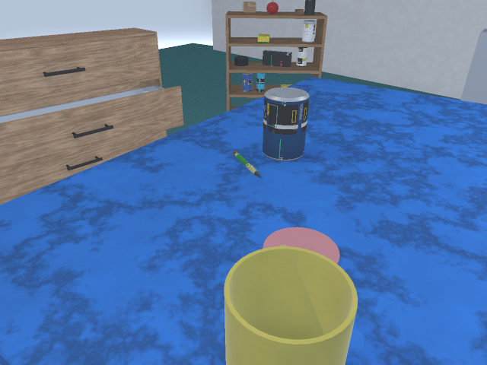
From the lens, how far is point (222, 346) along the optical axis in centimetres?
32.1

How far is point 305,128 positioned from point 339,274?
41.2 cm

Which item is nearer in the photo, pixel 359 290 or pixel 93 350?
pixel 93 350

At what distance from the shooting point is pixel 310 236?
450 mm

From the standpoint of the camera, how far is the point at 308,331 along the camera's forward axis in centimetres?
30.0

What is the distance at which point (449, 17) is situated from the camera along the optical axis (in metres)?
3.397

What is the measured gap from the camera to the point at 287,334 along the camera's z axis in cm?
31.3

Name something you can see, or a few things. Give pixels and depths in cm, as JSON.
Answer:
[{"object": "can", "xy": [284, 123], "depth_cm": 60.6}, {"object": "pen", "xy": [246, 163], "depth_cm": 61.4}]

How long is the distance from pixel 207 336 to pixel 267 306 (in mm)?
71

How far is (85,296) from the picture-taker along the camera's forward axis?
0.369 metres

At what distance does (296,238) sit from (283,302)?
15.7cm

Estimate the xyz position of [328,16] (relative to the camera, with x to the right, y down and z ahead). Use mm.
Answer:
(963, -1887, 4250)

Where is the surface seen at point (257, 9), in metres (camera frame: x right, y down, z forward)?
(0.186, -2.286, 4.947)

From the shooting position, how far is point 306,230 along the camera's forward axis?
0.462 metres

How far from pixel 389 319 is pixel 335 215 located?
17.3 centimetres

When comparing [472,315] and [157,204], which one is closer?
[472,315]

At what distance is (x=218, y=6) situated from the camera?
5452 millimetres

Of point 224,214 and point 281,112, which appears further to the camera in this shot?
point 281,112
